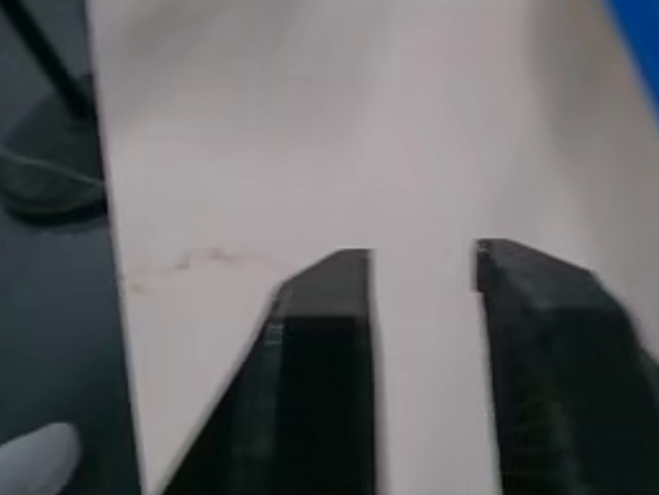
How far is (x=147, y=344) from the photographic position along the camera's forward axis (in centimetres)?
28.9

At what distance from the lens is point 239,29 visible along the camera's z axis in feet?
1.25

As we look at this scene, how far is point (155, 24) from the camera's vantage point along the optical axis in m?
0.40

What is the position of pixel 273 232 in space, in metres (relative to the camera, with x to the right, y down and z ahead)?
(-0.017, -0.005, 0.300)

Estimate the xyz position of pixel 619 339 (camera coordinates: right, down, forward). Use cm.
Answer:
(2.2, 0.7, 7.5)

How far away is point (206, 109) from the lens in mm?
353

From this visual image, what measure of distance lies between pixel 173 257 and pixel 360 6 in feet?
0.39

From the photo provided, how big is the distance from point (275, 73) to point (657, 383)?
29.3cm

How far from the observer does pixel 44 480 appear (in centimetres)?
105.6

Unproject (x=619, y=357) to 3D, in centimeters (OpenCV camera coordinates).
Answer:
(2.1, 0.8, 7.3)

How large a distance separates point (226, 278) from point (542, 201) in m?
0.09

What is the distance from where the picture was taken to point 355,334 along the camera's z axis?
78 millimetres

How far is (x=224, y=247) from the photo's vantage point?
30.3 cm

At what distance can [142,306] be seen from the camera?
29.9cm

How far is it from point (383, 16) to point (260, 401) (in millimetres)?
296

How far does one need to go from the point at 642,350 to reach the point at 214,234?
242 millimetres

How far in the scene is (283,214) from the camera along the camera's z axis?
0.30m
